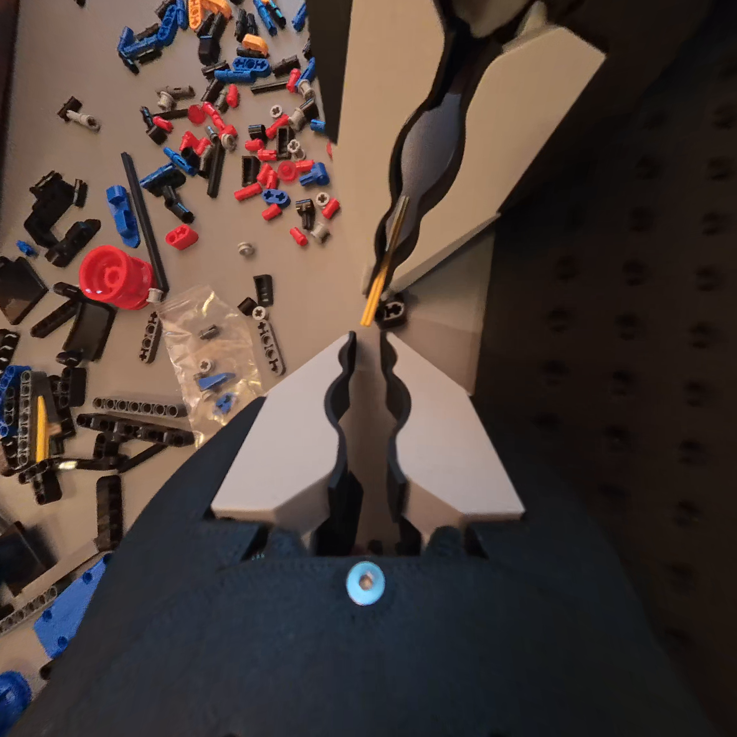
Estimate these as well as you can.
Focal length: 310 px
the spot at x=446, y=144 or the spot at x=61, y=477 in front: The spot at x=446, y=144
the spot at x=368, y=395 or the spot at x=570, y=366 in front: The spot at x=570, y=366
the spot at x=52, y=142 or the spot at x=601, y=370 in front: The spot at x=601, y=370
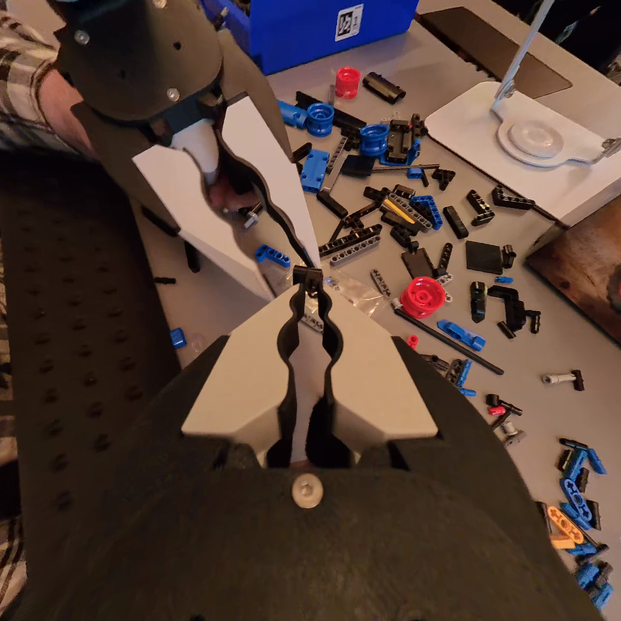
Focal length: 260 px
the spot at x=107, y=197 or the spot at x=495, y=67 in front: The spot at x=107, y=197
the spot at x=192, y=250 or the spot at x=538, y=202 in front: The spot at x=192, y=250
the spot at x=39, y=131 or the spot at x=396, y=37 in front: The spot at x=39, y=131
